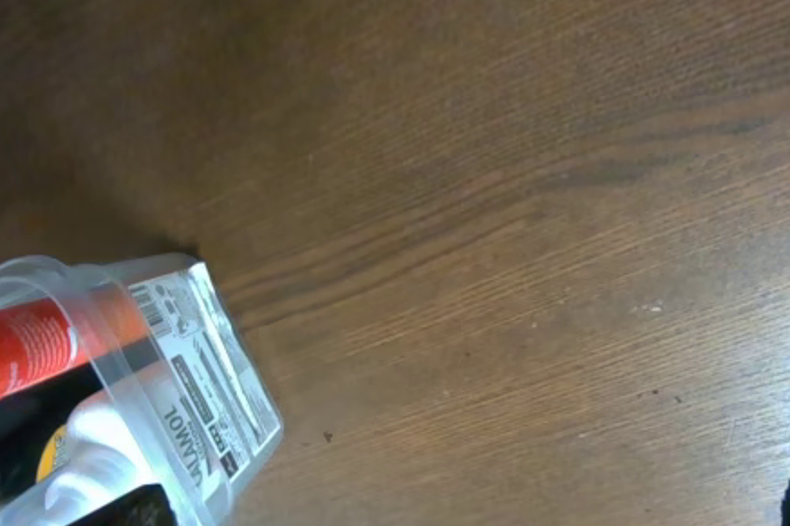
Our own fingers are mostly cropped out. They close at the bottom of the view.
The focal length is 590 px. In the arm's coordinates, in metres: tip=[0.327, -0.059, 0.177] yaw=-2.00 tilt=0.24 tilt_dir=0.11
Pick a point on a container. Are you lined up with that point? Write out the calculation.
Container: at (194, 405)
Going straight down, the gripper lands at: (509, 291)
Gap right in the image ≈ -0.124 m
Gap up in the image ≈ -0.038 m
Image right, in the arm's axes = (cos(yaw), sin(yaw)) = (cos(-2.00), sin(-2.00)) = (-0.416, -0.909)
Image up, in the arm's axes = (-sin(yaw), cos(yaw)) = (0.909, -0.416)
Move = gap right × image right + gap up × image up = -0.124 × (-0.416, -0.909) + (-0.038) × (0.909, -0.416) = (0.017, 0.129) m
New position = tip + move = (0.327, -0.059) + (0.017, 0.129) = (0.344, 0.070) m
Distance to move = √(0.017² + 0.129²) = 0.130 m
Lined up (within 0.02 m)? 0.130 ≥ 0.02, so no
